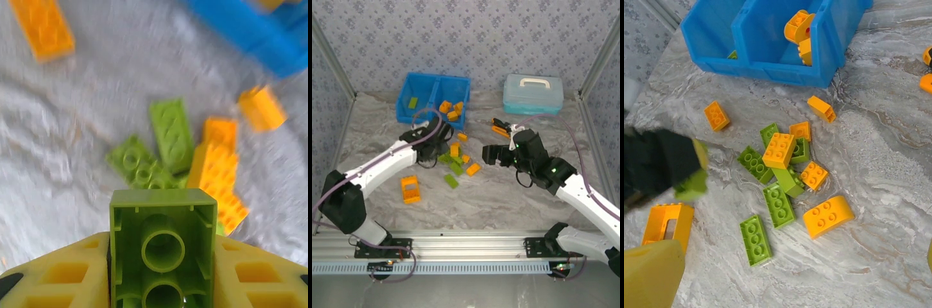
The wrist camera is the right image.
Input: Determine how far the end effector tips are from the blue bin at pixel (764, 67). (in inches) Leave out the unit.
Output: 14.8
